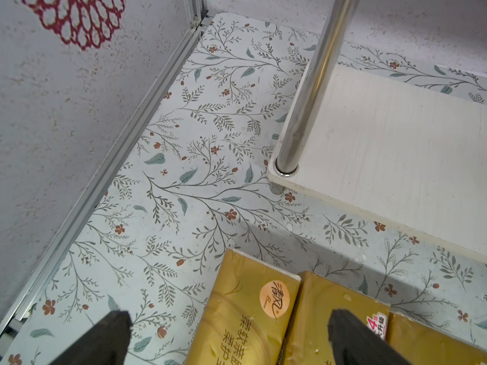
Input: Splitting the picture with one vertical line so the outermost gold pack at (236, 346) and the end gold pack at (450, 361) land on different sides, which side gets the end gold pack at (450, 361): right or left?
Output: Right.
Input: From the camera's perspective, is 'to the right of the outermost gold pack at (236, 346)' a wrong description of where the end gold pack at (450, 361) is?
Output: No.
